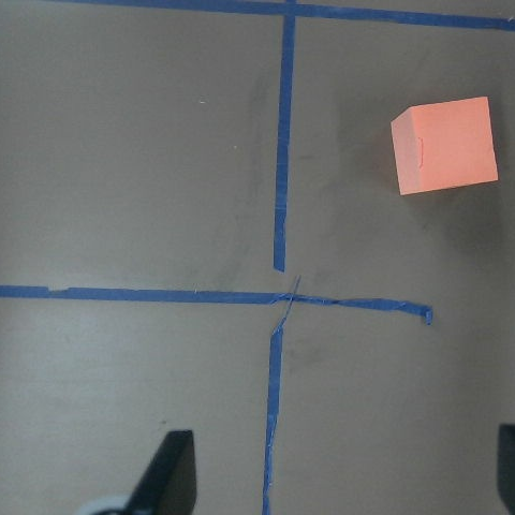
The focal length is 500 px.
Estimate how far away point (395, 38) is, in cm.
41.4
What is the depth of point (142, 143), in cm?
40.8
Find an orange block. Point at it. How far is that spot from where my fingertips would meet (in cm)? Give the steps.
Where the fingertips would meet: pixel (342, 438), depth ≈ 16.0 cm
Orange block: pixel (443, 140), depth ≈ 36.6 cm
Ahead = object depth - fingertip depth = 36.6 - 16.0 = 20.6 cm
Right of the fingertips ≈ 9.0 cm
Down from the fingertips ≈ -14.5 cm
Total distance = √(ahead² + right² + down²) = √(20.6² + 9.0² + (-14.5)²) = 26.8 cm
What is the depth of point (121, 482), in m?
0.435
